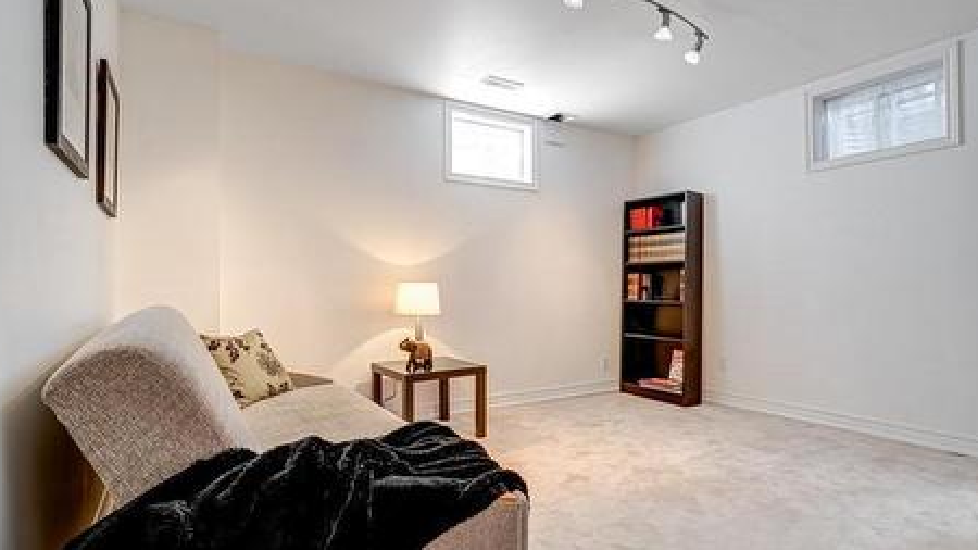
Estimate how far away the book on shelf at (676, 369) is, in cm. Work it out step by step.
Opposite edges: (678, 349), (676, 383)
Physical size ≈ 30.0 cm
Size in pixels = √((678 − 676)² + (383 − 349)²) = 34 px
Focal length ≈ 510 px
Depth = focal length × physical size ÷ size in pixels = 510 × 30.0 ÷ 34 = 450.0 cm
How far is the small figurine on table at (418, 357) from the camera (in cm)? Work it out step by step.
Opposite edges: (412, 337), (412, 373)
Physical size ≈ 22.8 cm
Size in pixels = 373 − 337 = 36 px
Depth = focal length × physical size ÷ size in pixels = 510 × 22.8 ÷ 36 = 323.0 cm
